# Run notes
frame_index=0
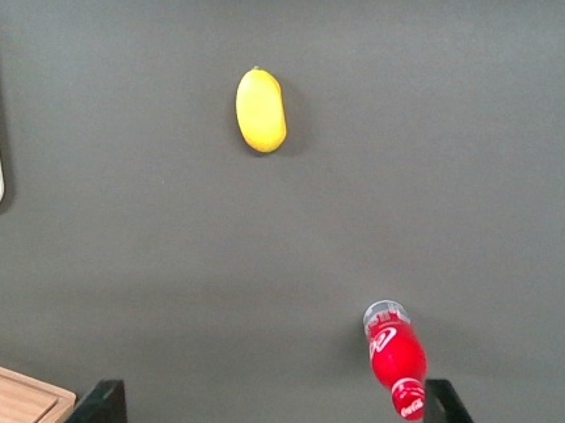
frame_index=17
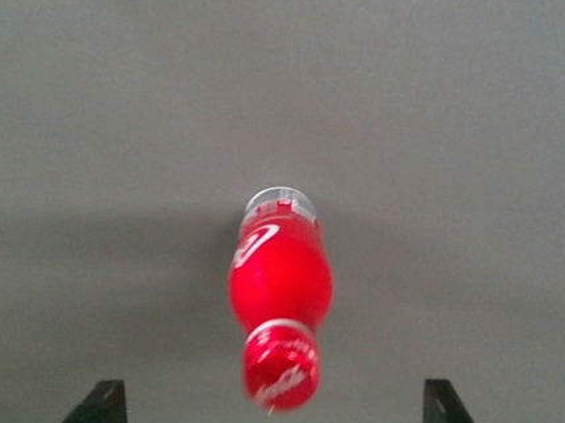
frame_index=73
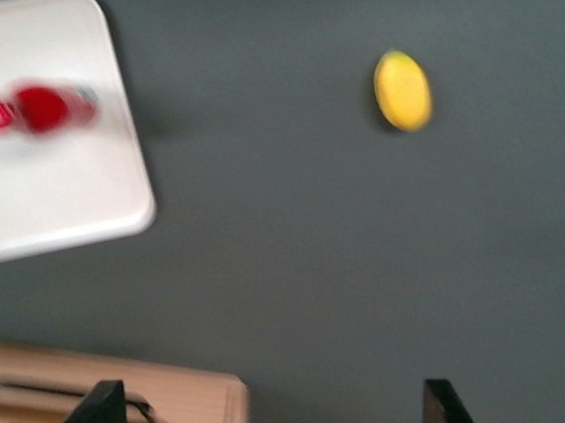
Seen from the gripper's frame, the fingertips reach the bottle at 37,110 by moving 0.23 meters left, 0.11 meters up and 0.31 meters forward.
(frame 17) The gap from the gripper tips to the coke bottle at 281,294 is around 0.05 meters.
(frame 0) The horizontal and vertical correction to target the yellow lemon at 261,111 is 0.03 meters left and 0.11 meters up.
